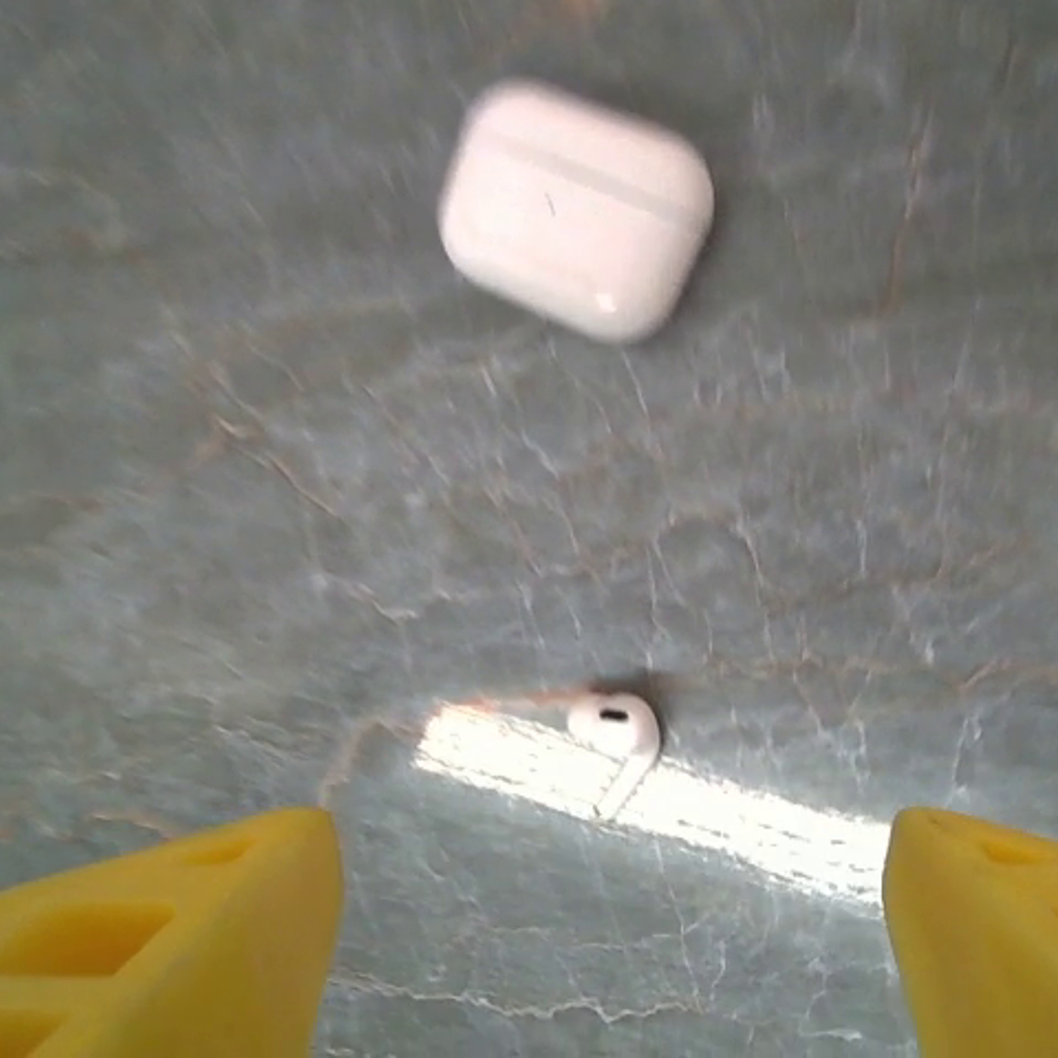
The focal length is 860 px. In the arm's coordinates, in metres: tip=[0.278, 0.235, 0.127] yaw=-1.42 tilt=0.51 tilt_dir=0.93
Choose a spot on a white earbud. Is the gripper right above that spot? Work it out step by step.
White earbud: at (616, 726)
Spot straight below the gripper: (789, 631)
Offset right in the image ≈ -0.037 m
Offset up in the image ≈ -0.023 m
Image right, in the arm's axes = (cos(yaw), sin(yaw)) = (cos(-1.42), sin(-1.42)) = (0.150, -0.989)
Image up, in the arm's axes = (-sin(yaw), cos(yaw)) = (0.989, 0.150)
Move = offset right × image right + offset up × image up = -0.037 × (0.150, -0.989) + (-0.023) × (0.989, 0.150) = (-0.028, 0.033) m
Goal = tip + move = (0.278, 0.235) + (-0.028, 0.033) = (0.250, 0.268) m
Length of the move = √((-0.028)² + 0.033²) = 0.043 m
Lined up (within 0.02 m)? 0.043 ≥ 0.02, so no
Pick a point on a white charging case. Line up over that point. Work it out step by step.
White charging case: at (578, 203)
Spot straight below the gripper: (789, 631)
Offset right in the image ≈ -0.041 m
Offset up in the image ≈ 0.093 m
Image right, in the arm's axes = (cos(yaw), sin(yaw)) = (cos(-1.42), sin(-1.42)) = (0.150, -0.989)
Image up, in the arm's axes = (-sin(yaw), cos(yaw)) = (0.989, 0.150)
Move = offset right × image right + offset up × image up = -0.041 × (0.150, -0.989) + 0.093 × (0.989, 0.150) = (0.086, 0.054) m
Goal = tip + move = (0.278, 0.235) + (0.086, 0.054) = (0.364, 0.289) m
Length of the move = √(0.086² + 0.054²) = 0.102 m
Already lined up (within 0.02 m)? 0.102 ≥ 0.02, so no
